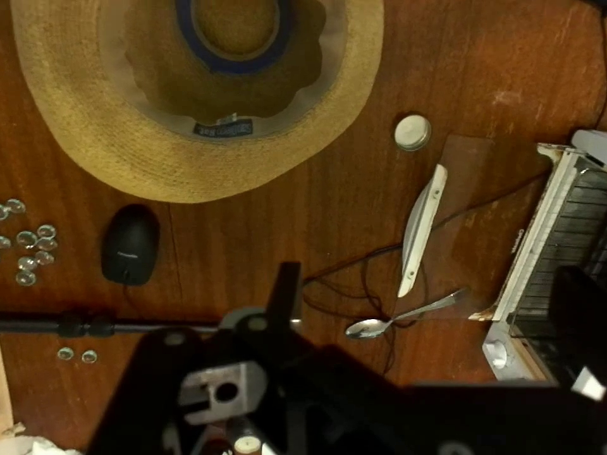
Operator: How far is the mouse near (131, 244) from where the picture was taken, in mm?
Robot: 557 mm
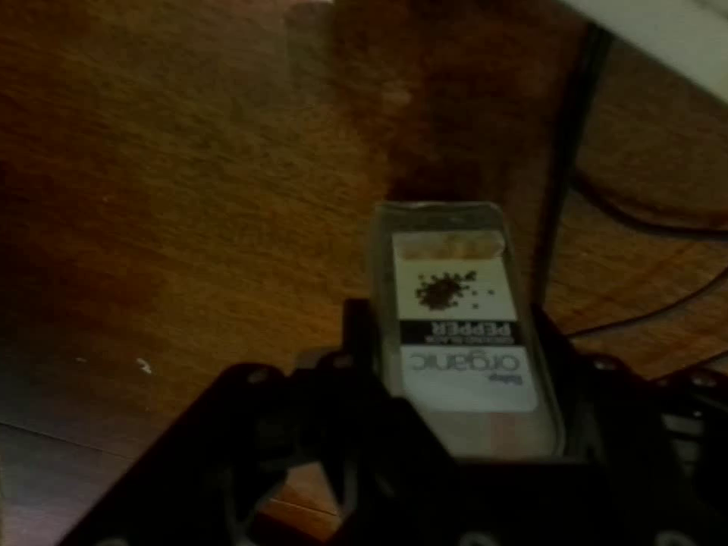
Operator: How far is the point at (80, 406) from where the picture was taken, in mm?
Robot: 280 mm
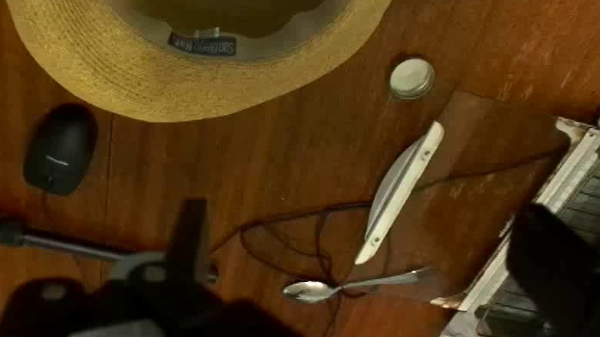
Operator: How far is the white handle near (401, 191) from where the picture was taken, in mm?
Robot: 614 mm
